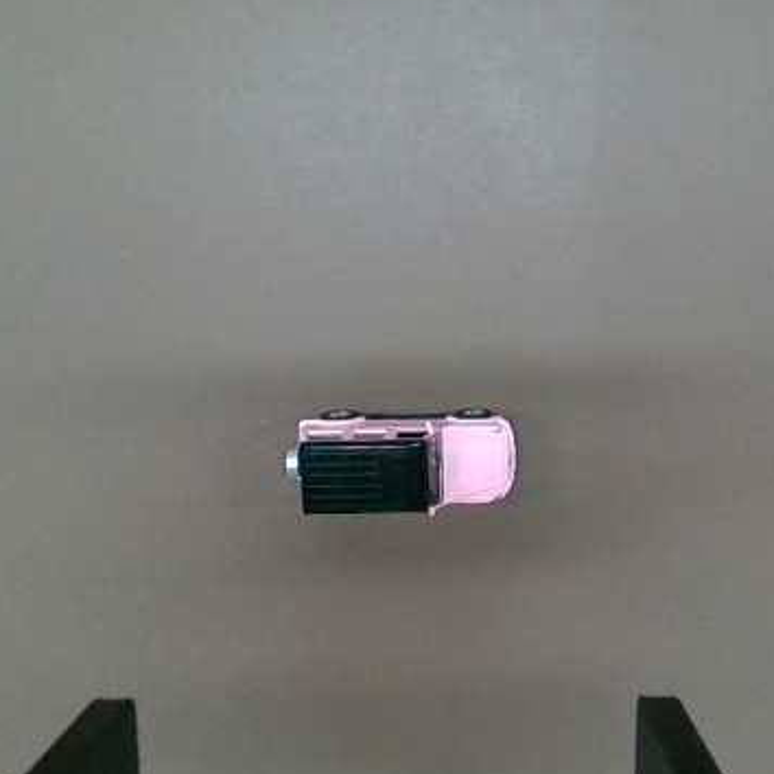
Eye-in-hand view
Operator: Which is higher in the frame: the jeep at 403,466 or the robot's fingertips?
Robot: the jeep at 403,466
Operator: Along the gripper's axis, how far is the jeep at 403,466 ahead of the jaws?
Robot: approx. 303 millimeters
